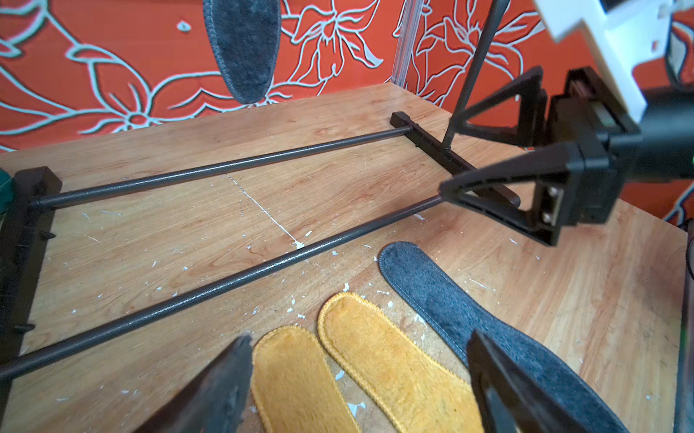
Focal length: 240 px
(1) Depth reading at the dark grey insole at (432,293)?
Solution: 267 mm.
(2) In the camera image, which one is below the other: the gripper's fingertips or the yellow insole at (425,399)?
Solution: The yellow insole at (425,399).
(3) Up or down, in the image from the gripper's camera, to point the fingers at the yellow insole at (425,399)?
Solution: Down.
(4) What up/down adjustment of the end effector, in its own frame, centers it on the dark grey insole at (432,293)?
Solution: 110 mm down.
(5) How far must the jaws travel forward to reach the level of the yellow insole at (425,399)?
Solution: 50 mm.
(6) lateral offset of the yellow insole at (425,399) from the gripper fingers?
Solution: 61 mm right.
